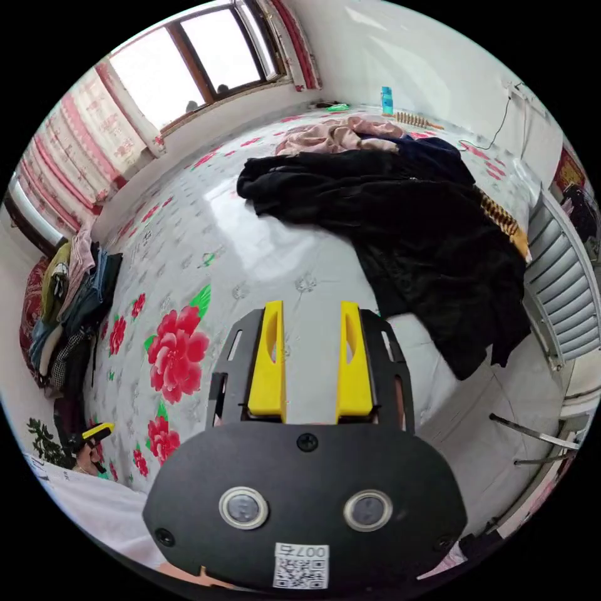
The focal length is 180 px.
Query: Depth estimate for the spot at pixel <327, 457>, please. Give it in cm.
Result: I'd estimate 4.0 centimetres.
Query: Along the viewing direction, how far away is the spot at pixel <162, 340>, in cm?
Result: Its depth is about 29.1 centimetres.
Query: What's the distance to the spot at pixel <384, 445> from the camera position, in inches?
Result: Estimated at 1.6 inches.
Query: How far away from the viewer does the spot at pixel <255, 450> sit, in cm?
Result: Looks like 4.2 centimetres.
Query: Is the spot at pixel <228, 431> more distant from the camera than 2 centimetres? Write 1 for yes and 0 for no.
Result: 1
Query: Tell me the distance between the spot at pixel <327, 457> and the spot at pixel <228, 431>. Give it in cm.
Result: They're about 3.2 centimetres apart.
